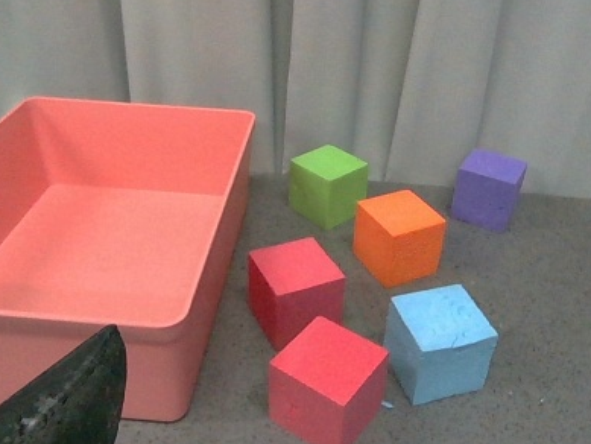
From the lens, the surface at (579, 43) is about 627 mm away.
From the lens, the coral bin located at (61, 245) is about 597 mm away.
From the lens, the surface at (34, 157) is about 658 mm away.
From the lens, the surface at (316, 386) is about 382 mm away.
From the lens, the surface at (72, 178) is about 691 mm away.
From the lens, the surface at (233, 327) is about 510 mm away.
